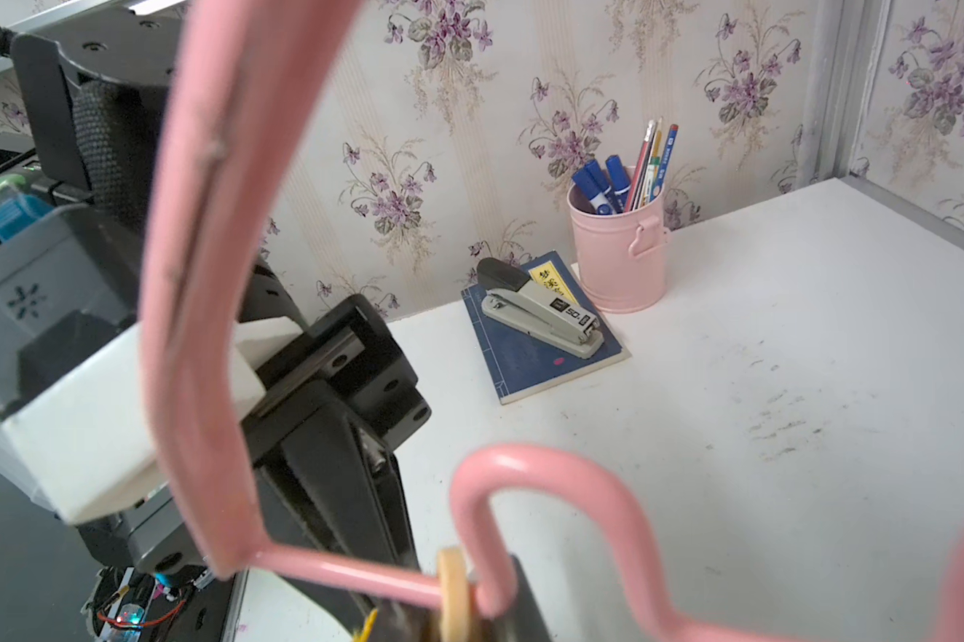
[request] Forward gap along the gripper's pointing direction between gripper tips and the blue book?
1. 118 mm
2. 246 mm
3. 356 mm
4. 170 mm
[reply] 3. 356 mm
[request] left or right of the gripper, the blue book?
1. left
2. right
[reply] 2. right
